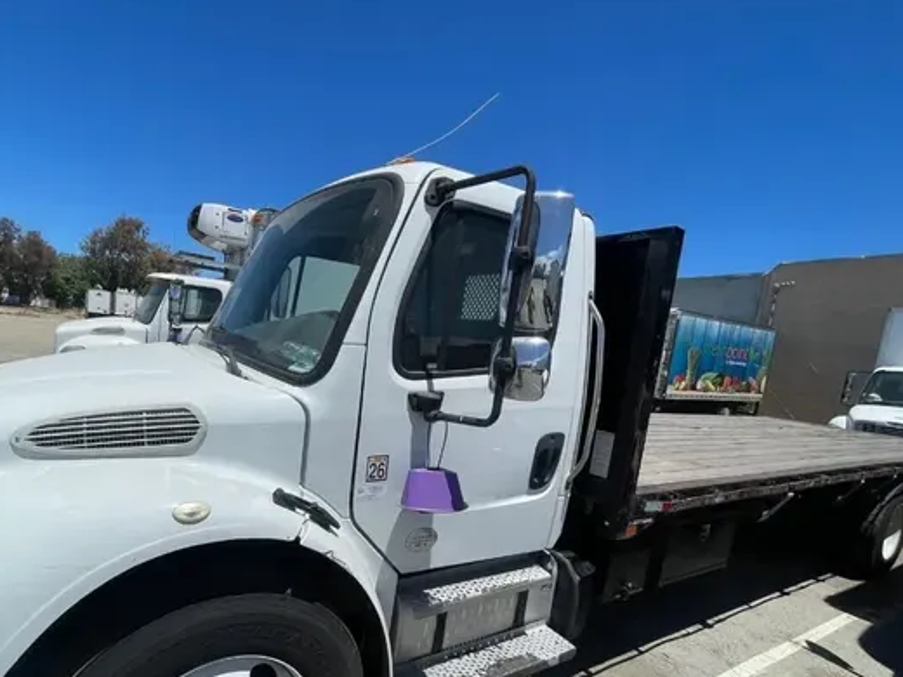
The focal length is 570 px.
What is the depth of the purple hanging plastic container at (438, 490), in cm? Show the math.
Opposite edges: (401, 503), (466, 503)
Physical size ≈ 24.1 cm
Size in the image = 466 − 401 = 65 px
Depth = focal length × physical size / size in the image = 570 × 24.1 / 65 = 211.3 cm
